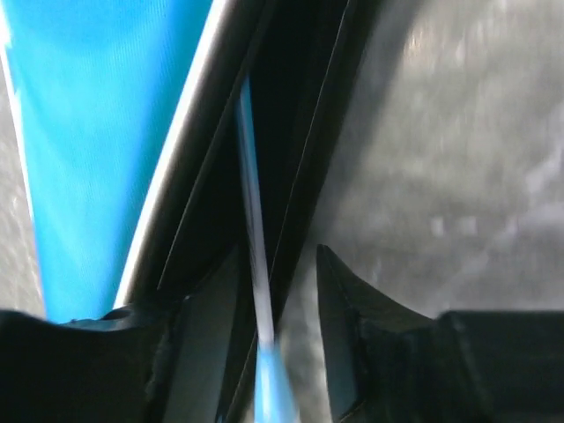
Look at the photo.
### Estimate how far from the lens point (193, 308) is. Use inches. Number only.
3.2

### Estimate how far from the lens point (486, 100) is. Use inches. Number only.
4.2

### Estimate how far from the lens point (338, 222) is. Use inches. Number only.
5.7

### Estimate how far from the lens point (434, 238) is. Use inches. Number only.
5.1

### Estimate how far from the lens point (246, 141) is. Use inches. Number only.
4.9

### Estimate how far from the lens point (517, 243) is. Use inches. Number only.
4.6

